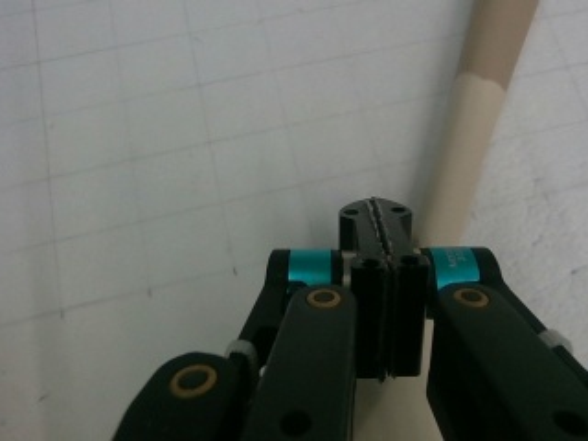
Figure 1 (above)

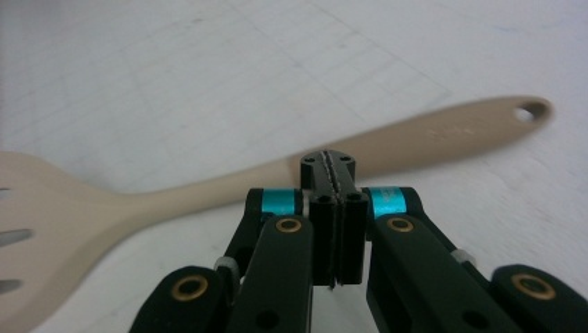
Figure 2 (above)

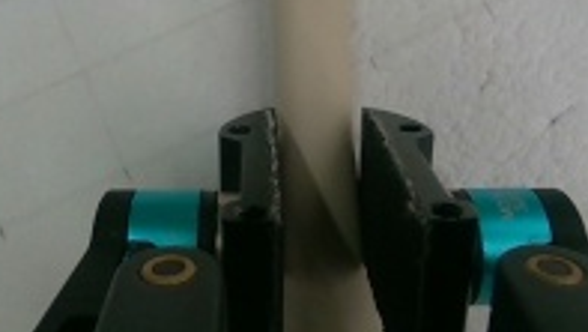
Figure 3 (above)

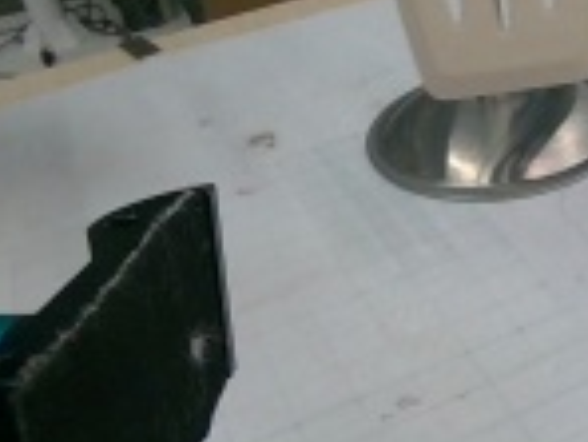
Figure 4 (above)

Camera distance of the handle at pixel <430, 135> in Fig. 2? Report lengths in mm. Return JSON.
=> {"estimate_mm": 127}
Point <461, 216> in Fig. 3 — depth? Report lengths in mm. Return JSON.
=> {"estimate_mm": 69}
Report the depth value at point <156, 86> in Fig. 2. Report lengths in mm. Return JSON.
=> {"estimate_mm": 201}
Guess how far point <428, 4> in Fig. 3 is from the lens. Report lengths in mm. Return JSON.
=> {"estimate_mm": 119}
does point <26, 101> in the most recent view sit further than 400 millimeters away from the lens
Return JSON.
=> {"estimate": true}
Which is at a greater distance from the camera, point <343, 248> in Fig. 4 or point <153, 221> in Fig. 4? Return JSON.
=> {"estimate": "point <343, 248> in Fig. 4"}
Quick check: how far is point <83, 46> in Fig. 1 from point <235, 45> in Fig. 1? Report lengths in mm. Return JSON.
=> {"estimate_mm": 48}
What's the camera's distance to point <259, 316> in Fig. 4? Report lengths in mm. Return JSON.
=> {"estimate_mm": 386}
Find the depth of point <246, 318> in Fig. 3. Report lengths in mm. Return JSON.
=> {"estimate_mm": 72}
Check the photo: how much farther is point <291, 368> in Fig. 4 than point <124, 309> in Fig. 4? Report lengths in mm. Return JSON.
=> {"estimate_mm": 272}
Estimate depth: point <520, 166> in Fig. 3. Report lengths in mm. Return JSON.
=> {"estimate_mm": 114}
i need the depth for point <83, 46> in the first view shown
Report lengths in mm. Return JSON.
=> {"estimate_mm": 133}
